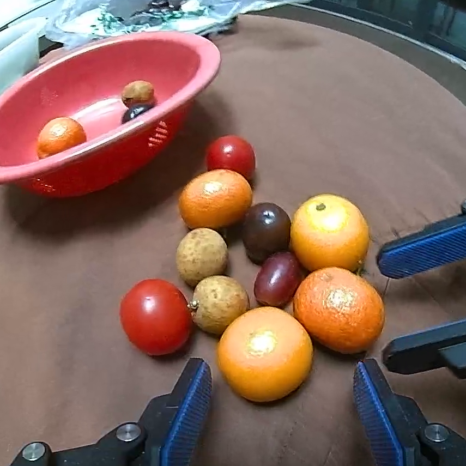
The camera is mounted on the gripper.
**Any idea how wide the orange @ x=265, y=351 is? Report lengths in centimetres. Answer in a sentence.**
For the orange @ x=265, y=351, the width is 3.5 cm.

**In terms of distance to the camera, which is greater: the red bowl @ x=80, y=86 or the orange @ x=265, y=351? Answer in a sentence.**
Of the red bowl @ x=80, y=86 and the orange @ x=265, y=351, the more distant from the viewpoint is the red bowl.

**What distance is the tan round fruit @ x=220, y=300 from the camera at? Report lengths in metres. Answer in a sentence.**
The distance between the lens and the tan round fruit @ x=220, y=300 is 0.136 m.

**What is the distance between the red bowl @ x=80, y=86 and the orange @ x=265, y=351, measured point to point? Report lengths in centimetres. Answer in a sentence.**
The 3D distance between the red bowl @ x=80, y=86 and the orange @ x=265, y=351 comes to 28.6 cm.

